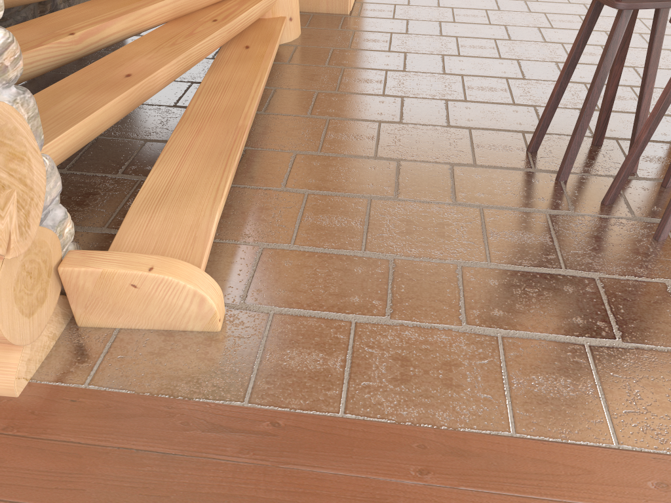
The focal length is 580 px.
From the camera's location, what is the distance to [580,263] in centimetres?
239

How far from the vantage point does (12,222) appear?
1.55 m

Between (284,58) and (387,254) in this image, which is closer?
(387,254)

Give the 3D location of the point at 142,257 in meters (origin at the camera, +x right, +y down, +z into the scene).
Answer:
(-0.64, 0.02, 1.94)

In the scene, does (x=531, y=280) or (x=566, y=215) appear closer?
(x=531, y=280)

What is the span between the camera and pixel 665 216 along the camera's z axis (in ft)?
8.13

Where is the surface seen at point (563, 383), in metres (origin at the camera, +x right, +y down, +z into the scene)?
(0.74, 0.43, 1.90)

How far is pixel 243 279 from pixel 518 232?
47.9 inches

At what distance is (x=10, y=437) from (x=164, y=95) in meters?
2.45

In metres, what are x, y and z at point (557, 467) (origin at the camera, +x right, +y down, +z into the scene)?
(0.63, 0.62, 1.66)

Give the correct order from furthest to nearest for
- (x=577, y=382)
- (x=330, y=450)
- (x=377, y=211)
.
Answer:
(x=377, y=211)
(x=577, y=382)
(x=330, y=450)

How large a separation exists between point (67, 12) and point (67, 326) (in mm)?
1876

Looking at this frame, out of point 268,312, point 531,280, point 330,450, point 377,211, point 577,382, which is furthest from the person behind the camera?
point 377,211

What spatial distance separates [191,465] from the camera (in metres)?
1.64

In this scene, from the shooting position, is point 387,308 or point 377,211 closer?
point 387,308

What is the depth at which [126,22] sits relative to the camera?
3.06 m

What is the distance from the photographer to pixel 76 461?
1.64m

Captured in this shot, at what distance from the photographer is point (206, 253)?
6.82ft

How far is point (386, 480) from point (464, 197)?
1.54m

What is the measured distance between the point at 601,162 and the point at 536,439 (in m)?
1.87

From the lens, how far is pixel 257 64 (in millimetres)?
3529

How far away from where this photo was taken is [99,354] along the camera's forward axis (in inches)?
76.7

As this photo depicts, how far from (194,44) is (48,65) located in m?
0.74
